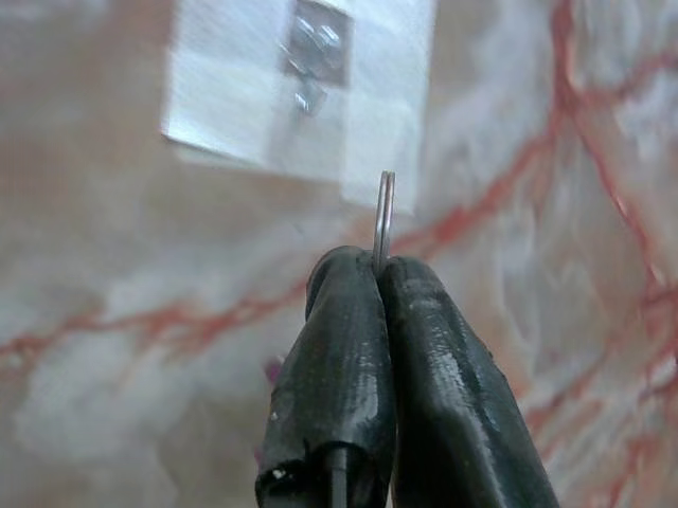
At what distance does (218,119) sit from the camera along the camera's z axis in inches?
5.56

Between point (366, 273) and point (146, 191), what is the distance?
0.092m

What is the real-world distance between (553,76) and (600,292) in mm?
145

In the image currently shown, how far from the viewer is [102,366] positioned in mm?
153

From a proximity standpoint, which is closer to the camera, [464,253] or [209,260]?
[209,260]

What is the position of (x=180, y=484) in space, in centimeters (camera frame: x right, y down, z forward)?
(-6.7, 10.1, 18.3)

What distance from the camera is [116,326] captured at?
0.491 ft

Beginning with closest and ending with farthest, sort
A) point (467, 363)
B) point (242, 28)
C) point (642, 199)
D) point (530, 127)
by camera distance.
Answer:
1. point (467, 363)
2. point (242, 28)
3. point (530, 127)
4. point (642, 199)

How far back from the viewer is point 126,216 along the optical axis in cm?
14.0

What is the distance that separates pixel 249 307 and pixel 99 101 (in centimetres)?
8.7

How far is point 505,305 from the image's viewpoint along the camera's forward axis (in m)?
0.232

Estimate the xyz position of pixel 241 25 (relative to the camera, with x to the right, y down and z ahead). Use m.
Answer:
(-0.030, -0.071, 0.135)

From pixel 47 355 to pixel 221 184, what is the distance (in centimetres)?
8.3

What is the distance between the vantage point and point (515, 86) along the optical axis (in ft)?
0.607

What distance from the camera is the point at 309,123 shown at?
154 millimetres

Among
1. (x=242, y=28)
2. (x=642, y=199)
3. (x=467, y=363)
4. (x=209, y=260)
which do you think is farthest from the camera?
(x=642, y=199)

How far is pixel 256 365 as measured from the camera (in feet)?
0.585

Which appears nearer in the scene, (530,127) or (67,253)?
(67,253)

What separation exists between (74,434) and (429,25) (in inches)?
7.95

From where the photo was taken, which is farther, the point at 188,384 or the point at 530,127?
the point at 530,127

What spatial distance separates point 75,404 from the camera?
0.503 feet

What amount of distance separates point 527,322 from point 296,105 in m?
0.182

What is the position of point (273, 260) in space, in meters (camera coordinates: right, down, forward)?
(-0.024, 0.004, 0.167)
